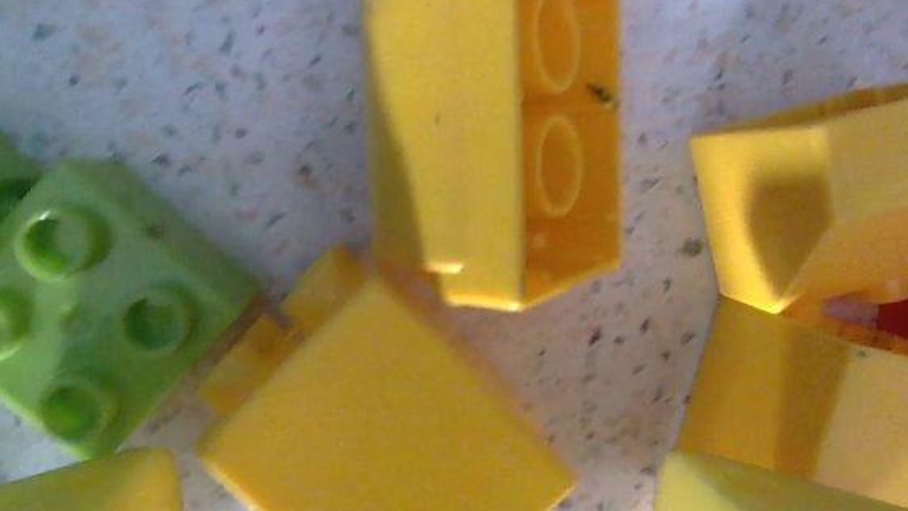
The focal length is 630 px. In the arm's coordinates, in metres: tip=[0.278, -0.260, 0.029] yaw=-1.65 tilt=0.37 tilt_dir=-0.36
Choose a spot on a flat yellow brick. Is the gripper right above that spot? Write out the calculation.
Flat yellow brick: at (383, 471)
Going straight down, the gripper lands at: (415, 482)
Error right in the picture ~ -0.006 m
Error up in the picture ~ 0.009 m
Picture right, in the arm's axes = (cos(yaw), sin(yaw)) = (cos(-1.65), sin(-1.65)) = (-0.079, -0.997)
Picture up, in the arm's axes = (-sin(yaw), cos(yaw)) = (0.997, -0.079)
Move = error right * picture right + error up * picture up = -0.006 * (-0.079, -0.997) + 0.009 * (0.997, -0.079) = (0.009, 0.005) m
Target = tip + move = (0.278, -0.260) + (0.009, 0.005) = (0.287, -0.255) m
Distance to move = sqrt(0.009**2 + 0.005**2) = 0.010 m
Lined up (within 0.02 m)? 0.010 < 0.02, so yes
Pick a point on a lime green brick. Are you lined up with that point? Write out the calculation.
Lime green brick: at (84, 317)
Going straight down, the gripper lands at: (415, 482)
Error right in the picture ~ -0.045 m
Error up in the picture ~ 0.027 m
Picture right, in the arm's axes = (cos(yaw), sin(yaw)) = (cos(-1.65), sin(-1.65)) = (-0.079, -0.997)
Picture up, in the arm's axes = (-sin(yaw), cos(yaw)) = (0.997, -0.079)
Move = error right * picture right + error up * picture up = -0.045 * (-0.079, -0.997) + 0.027 * (0.997, -0.079) = (0.030, 0.043) m
Target = tip + move = (0.278, -0.260) + (0.030, 0.043) = (0.308, -0.217) m
Distance to move = sqrt(0.030**2 + 0.043**2) = 0.052 m
Lined up (within 0.02 m)? 0.052 >= 0.02, so no
